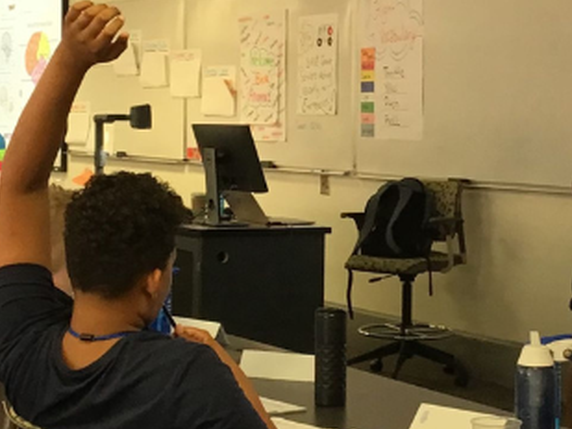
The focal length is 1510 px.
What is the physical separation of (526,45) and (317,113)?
1.71 meters

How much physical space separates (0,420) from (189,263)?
3.36m

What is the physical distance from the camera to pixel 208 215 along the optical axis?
20.9ft

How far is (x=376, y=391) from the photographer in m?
3.01

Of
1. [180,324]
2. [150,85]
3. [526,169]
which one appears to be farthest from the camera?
[150,85]

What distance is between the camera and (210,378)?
6.51ft

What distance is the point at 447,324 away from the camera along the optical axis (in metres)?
6.90

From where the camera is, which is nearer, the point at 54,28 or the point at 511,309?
the point at 511,309

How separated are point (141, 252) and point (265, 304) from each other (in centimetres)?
431

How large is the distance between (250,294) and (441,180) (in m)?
1.04

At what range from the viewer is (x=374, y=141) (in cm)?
723

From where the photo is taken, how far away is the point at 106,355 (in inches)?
80.5

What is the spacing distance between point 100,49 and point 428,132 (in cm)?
502

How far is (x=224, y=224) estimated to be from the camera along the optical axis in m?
6.38

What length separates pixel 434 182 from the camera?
6696mm

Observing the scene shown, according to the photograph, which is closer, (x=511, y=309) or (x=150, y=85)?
(x=511, y=309)

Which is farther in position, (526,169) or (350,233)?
(350,233)

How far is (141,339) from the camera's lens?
2.04 meters

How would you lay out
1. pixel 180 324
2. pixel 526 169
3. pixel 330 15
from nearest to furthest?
pixel 180 324 → pixel 526 169 → pixel 330 15

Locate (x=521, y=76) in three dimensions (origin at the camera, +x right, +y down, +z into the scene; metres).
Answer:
(0.98, -0.57, 6.24)

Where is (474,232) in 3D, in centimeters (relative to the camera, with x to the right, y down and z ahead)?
(84, 8, 664)

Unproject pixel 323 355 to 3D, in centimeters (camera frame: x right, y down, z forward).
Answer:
(7, 27, 286)

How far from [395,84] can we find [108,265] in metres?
5.10
